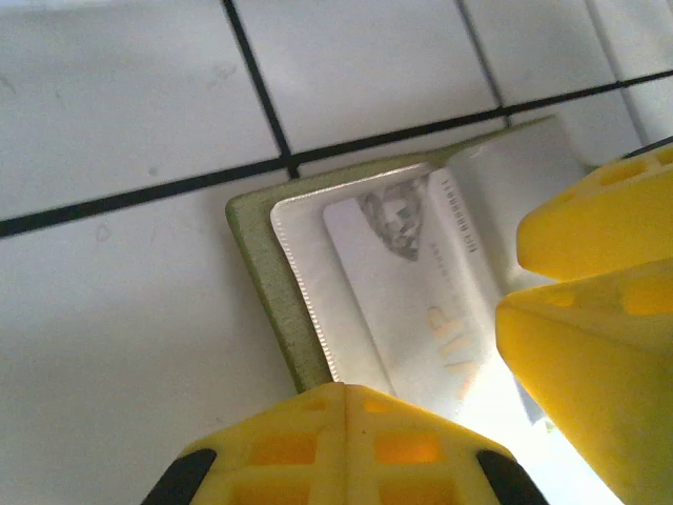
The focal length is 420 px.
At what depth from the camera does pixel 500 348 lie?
0.089 m

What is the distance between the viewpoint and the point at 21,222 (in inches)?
3.46

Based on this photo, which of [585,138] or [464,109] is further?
[585,138]

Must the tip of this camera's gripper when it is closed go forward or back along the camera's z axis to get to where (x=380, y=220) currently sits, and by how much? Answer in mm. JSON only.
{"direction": "forward", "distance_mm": 26}

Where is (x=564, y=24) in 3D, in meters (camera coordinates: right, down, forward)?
(0.113, -0.113, 0.202)

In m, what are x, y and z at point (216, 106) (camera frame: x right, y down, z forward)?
(-0.032, -0.040, 0.113)

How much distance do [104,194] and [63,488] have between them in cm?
6.3

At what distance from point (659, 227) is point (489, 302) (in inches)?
1.91

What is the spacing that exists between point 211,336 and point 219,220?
0.029 metres

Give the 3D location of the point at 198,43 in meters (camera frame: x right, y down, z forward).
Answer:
(-0.038, -0.058, 0.114)

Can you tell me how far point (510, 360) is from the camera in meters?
0.086

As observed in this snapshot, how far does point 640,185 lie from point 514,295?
45 mm

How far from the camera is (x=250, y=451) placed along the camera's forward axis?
0.065m

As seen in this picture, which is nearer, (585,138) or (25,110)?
(25,110)

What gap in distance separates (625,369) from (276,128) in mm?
100

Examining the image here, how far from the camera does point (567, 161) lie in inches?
6.62

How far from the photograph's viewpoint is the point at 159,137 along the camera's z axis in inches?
4.11

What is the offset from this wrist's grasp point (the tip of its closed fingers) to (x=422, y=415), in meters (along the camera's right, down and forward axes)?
(0.015, -0.005, -0.018)

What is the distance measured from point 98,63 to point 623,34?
26.2 centimetres

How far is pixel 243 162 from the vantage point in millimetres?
113

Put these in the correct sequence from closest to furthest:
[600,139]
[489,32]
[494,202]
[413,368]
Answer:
[413,368] → [494,202] → [489,32] → [600,139]

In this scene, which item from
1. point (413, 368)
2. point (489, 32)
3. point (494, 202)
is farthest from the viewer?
point (489, 32)

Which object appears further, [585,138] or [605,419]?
[585,138]

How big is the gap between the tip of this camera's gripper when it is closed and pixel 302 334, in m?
0.021

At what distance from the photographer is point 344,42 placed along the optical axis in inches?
5.40

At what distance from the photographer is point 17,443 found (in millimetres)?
81

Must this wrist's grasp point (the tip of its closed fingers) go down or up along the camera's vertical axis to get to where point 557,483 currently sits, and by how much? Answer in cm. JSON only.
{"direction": "down", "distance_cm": 4.5}
